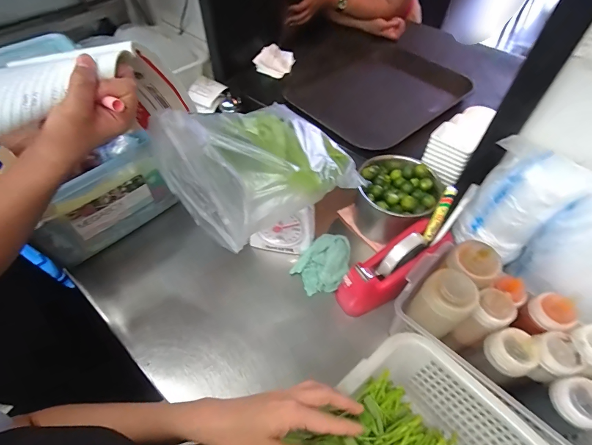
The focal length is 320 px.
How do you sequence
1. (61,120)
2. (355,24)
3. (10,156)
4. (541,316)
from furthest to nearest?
(355,24) > (541,316) > (10,156) > (61,120)

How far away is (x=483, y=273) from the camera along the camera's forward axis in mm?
434

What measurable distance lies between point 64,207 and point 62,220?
30 mm

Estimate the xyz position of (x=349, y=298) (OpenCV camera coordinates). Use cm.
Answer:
(9.2, 13.1, 55.1)

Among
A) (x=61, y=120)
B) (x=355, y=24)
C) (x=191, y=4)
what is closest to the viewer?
(x=61, y=120)

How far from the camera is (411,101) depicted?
2.934 feet

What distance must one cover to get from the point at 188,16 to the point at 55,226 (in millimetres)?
658

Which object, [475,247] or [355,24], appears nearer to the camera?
[475,247]

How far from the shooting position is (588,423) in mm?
349

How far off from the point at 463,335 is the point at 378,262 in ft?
0.52

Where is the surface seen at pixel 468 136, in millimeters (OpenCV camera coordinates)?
(334, -165, 642)

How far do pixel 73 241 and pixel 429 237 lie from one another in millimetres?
628

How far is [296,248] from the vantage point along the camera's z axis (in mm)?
632

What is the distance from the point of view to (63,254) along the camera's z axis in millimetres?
567

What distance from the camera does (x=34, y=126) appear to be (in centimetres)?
34.8

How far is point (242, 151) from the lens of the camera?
436 mm

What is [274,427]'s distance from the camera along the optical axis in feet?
0.92

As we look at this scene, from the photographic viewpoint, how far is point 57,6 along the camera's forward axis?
867 mm

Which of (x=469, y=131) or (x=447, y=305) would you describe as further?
(x=469, y=131)

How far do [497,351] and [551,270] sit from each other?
14.9 cm

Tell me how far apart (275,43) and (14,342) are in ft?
3.42

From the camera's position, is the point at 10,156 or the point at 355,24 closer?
the point at 10,156

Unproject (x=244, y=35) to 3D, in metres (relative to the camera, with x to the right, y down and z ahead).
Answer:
(-0.141, -0.510, 0.895)
